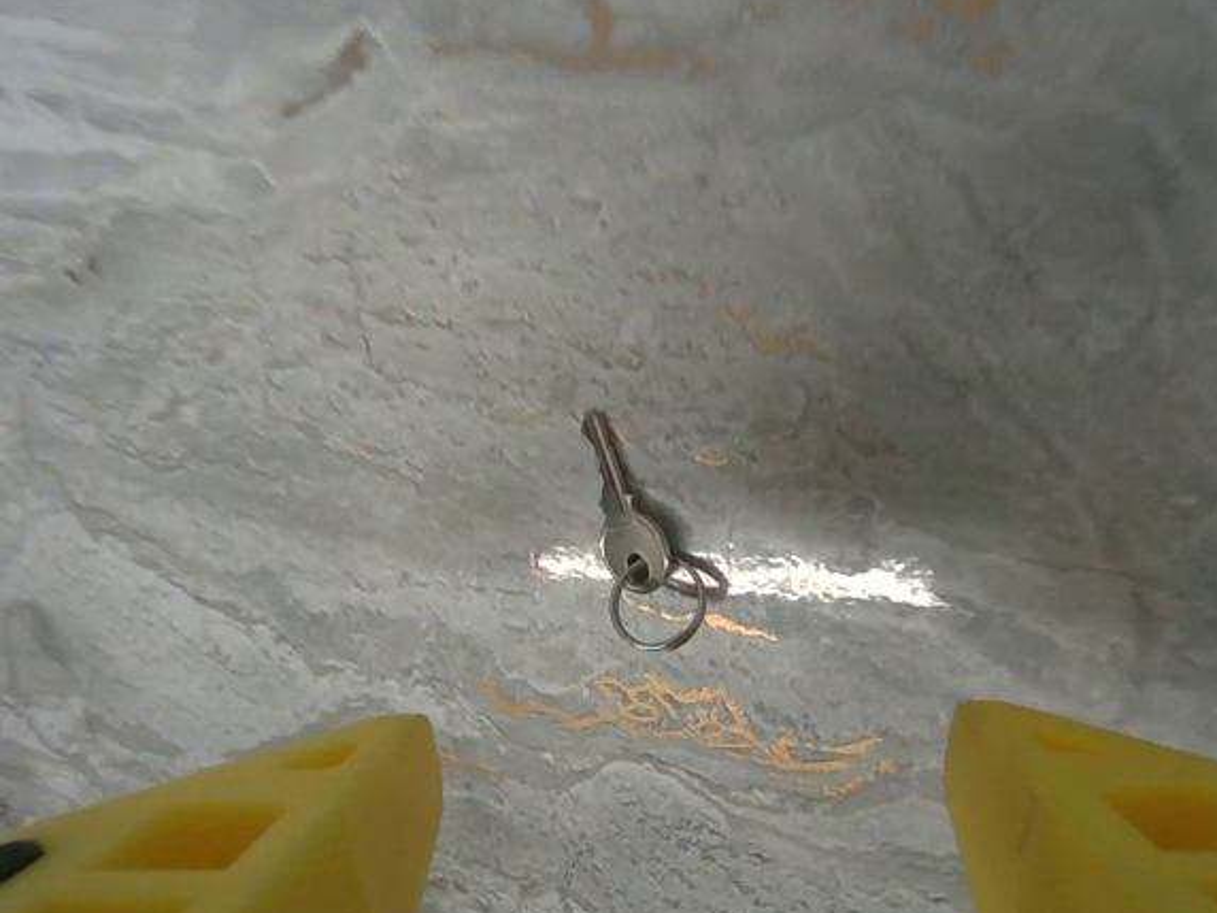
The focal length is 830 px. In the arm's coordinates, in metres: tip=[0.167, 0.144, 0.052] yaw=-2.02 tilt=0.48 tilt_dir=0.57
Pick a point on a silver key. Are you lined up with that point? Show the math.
Silver key: pixel (635, 548)
Spot straight below the gripper: (796, 612)
Gap right in the image ≈ -0.027 m
Gap up in the image ≈ 0.008 m
Image right, in the arm's axes = (cos(yaw), sin(yaw)) = (cos(-2.02), sin(-2.02)) = (-0.434, -0.901)
Image up, in the arm's axes = (-sin(yaw), cos(yaw)) = (0.901, -0.434)
Move = gap right · image right + gap up · image up = -0.027 · (-0.434, -0.901) + 0.008 · (0.901, -0.434) = (0.019, 0.021) m
New position = tip + move = (0.167, 0.144) + (0.019, 0.021) = (0.186, 0.165) m
Length of the move = √(0.019² + 0.021²) = 0.028 m
Lined up (within 0.02 m)? 0.028 ≥ 0.02, so no
